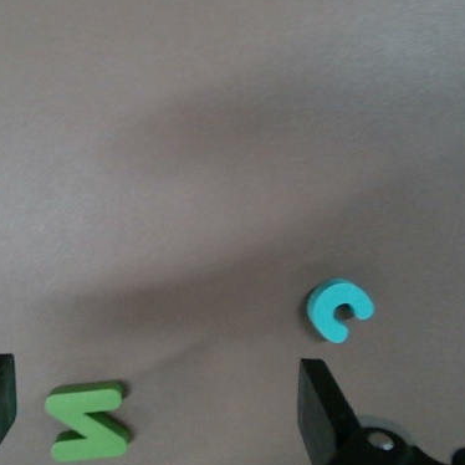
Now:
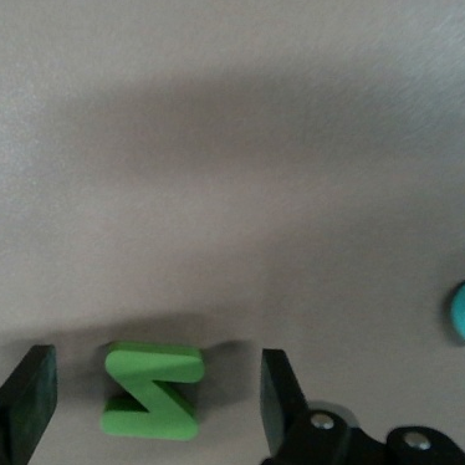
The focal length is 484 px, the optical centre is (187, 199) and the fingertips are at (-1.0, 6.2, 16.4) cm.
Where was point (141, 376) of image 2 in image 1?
[74, 411]
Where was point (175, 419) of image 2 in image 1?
[108, 441]
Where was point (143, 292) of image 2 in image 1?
[74, 335]
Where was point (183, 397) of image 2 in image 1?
[114, 422]
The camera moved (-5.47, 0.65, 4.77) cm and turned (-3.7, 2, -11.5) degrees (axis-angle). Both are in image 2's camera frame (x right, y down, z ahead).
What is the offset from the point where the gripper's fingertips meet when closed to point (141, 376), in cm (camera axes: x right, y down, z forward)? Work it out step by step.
In image 1: (74, 411)
Lens distortion: small
Corrected for the turn = (74, 411) rotated by (3.7, -2, 11.5) degrees = (23, 349)
Parallax in x = 23 - 141 = -118 px
Pixels from centre = 23 - 187 = -164 px
Depth = (focal length · move right - pixels from centre · move ahead) / parallax = (484 · (-5.47) - (-164) · 4.77) / (-118) = (-2647.48 - (-782.28)) / (-118) = -1865.2 / (-118) = 15.8 cm
Right of the camera = (x - centre x) · depth / focal length = (141 - 187) · 15.8 / 484 = -1.5 cm
Down from the camera = (y - centre y) · depth / focal length = (376 - 199) · 15.8 / 484 = 5.8 cm
From the fingertips = (right, down, depth) - fingertips = (-1.5, 5.8, 15.8) - (-1.0, 6.2, 16.4) = (-0.5, -0.4, -0.6) cm
Would the fingertips close on that exact spot? yes
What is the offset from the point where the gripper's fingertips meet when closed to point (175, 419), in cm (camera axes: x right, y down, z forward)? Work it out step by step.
In image 1: (108, 441)
Lens distortion: small
Corrected for the turn = (108, 441) rotated by (3.7, -2, 11.5) degrees = (50, 383)
Parallax in x = 50 - 175 = -125 px
Pixels from centre = 50 - 187 = -137 px
Depth = (focal length · move right - pixels from centre · move ahead) / parallax = (484 · (-5.47) - (-137) · 4.77) / (-125) = (-2647.48 - (-653.49)) / (-125) = -1993.99 / (-125) = 16.0 cm
Right of the camera = (x - centre x) · depth / focal length = (175 - 187) · 16.0 / 484 = -0.4 cm
Down from the camera = (y - centre y) · depth / focal length = (419 - 199) · 16.0 / 484 = 7.3 cm
From the fingertips = (right, down, depth) - fingertips = (-0.4, 7.3, 16.0) - (-1.0, 6.2, 16.4) = (0.6, 1.1, -0.4) cm
Would the fingertips close on that exact spot? maybe
